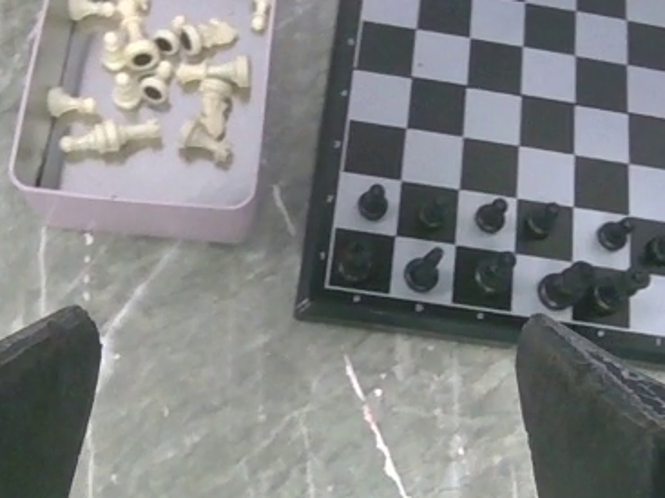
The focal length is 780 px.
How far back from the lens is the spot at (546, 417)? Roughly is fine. approx. 13 cm
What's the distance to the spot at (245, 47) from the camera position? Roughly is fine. approx. 45 cm
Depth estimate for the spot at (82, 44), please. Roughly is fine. approx. 44 cm
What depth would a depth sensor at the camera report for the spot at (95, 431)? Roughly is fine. approx. 38 cm
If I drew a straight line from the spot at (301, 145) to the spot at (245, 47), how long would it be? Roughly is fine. approx. 7 cm
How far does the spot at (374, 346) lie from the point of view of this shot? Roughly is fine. approx. 40 cm
